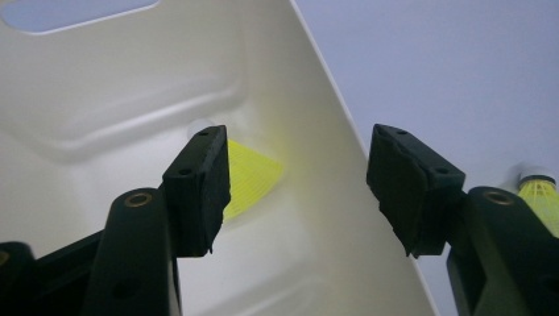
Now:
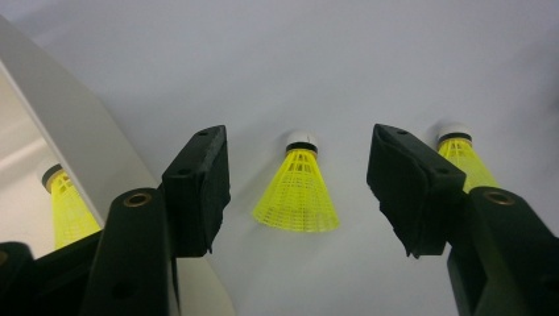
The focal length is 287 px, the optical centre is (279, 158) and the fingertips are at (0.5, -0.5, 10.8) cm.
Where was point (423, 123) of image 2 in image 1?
[506, 161]
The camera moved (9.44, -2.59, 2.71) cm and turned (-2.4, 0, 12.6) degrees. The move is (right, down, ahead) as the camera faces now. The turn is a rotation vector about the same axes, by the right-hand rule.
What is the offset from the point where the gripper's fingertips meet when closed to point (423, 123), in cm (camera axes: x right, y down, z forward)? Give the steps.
Match in image 1: (506, 161)
Lens distortion: small
Corrected for the turn = (506, 161) rotated by (2.4, 0, -12.6) degrees = (501, 99)
Disparity in x = 501 − 423 = 78 px
Pixels from centre = 501 − 279 = 222 px
Depth = (focal length × move right − pixels from centre × move ahead) ÷ disparity = (287 × 9.44 − 222 × 2.71) ÷ 78 = (2709.28 − 601.62) ÷ 78 = 2107.66 ÷ 78 = 27.0 cm
Right of the camera = (x − centre x) × depth ÷ focal length = (423 − 279) × 27.0 ÷ 287 = 13.5 cm
Down from the camera = (y − centre y) × depth ÷ focal length = (123 − 158) × 27.0 ÷ 287 = -3.3 cm
Offset = (right, down, depth) − fingertips = (13.5, -3.3, 27.0) − (0.5, -0.5, 10.8) = (13.0, -2.8, 16.2) cm
Between the fingers? no
